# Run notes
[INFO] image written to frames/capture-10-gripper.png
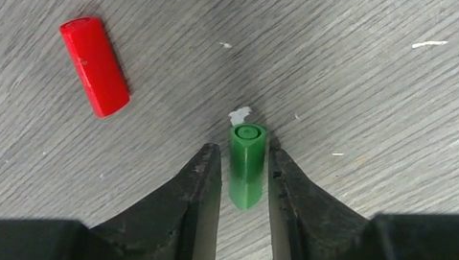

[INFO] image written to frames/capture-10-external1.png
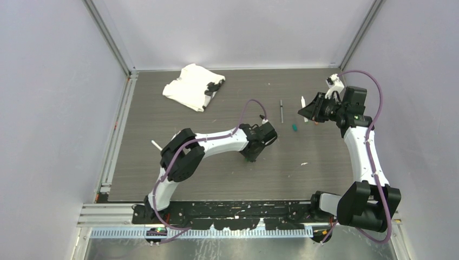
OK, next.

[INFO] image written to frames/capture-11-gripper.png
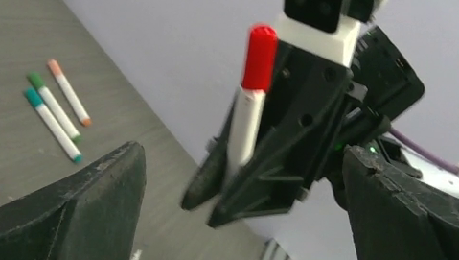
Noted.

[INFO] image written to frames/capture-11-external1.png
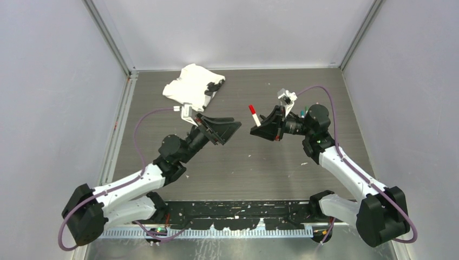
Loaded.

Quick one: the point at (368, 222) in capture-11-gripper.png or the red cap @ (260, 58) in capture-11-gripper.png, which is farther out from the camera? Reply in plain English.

Comparing the point at (368, 222) in capture-11-gripper.png and the red cap @ (260, 58) in capture-11-gripper.png, the more distant object is the red cap @ (260, 58) in capture-11-gripper.png.

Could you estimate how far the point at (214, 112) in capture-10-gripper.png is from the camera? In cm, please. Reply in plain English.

Seen from the camera, the point at (214, 112) in capture-10-gripper.png lies at a depth of 14.4 centimeters.

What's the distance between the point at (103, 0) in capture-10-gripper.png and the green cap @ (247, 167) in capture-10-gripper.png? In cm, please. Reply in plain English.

The point at (103, 0) in capture-10-gripper.png and the green cap @ (247, 167) in capture-10-gripper.png are 7.1 centimeters apart.

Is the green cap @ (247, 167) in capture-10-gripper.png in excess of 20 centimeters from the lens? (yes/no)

No

